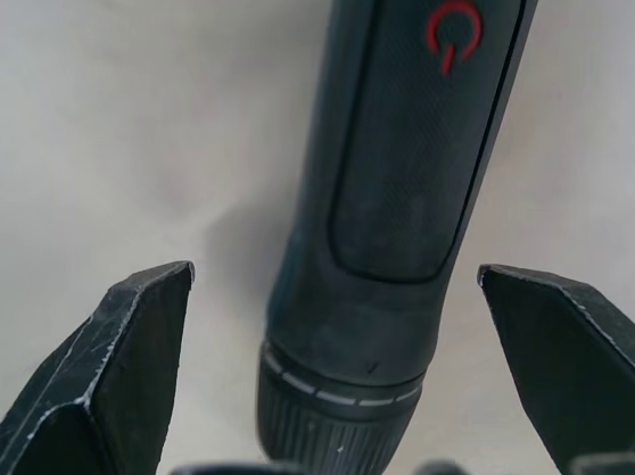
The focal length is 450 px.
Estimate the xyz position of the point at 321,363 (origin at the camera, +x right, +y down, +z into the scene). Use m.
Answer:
(0.001, 0.026, 0.092)

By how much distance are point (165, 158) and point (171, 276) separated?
32mm

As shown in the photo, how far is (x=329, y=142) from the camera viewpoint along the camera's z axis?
3.22 inches

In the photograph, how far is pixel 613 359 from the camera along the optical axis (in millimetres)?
66

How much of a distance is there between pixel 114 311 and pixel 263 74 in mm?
62

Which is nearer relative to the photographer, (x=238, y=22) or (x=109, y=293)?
(x=109, y=293)

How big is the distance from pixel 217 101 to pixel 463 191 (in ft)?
0.19

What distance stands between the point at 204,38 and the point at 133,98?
0.86 inches

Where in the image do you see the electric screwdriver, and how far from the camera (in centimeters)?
[400, 181], 8.1 centimeters

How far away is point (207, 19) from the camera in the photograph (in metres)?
0.10

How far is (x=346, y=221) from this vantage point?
8.5 cm

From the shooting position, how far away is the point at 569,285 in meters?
0.08

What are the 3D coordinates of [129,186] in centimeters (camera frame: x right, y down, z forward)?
(-4.7, -1.3, 11.0)

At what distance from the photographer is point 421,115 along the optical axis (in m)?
0.08

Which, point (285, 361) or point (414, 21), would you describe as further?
point (285, 361)

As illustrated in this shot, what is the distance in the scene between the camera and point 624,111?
10.7 cm

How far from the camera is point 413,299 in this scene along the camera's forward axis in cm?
9.3
